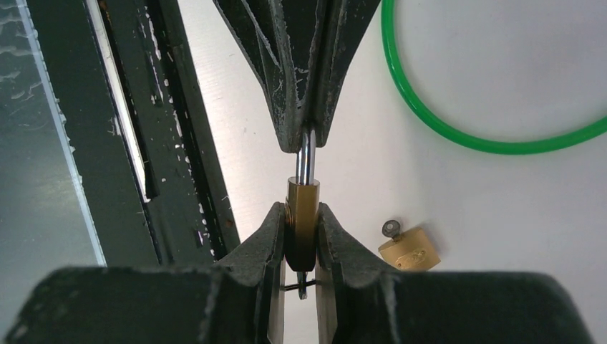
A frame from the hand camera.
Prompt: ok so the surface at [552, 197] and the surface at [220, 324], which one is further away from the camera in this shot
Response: the surface at [552, 197]

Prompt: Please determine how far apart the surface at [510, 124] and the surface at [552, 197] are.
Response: 8.6 centimetres

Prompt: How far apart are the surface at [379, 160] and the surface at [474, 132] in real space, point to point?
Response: 9.7 centimetres

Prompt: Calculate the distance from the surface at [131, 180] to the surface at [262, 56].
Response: 26.5 centimetres

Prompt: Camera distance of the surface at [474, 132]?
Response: 30.3 centimetres

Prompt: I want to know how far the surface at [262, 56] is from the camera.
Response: 12.0 centimetres

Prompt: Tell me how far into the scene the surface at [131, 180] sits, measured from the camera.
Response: 32.0 centimetres

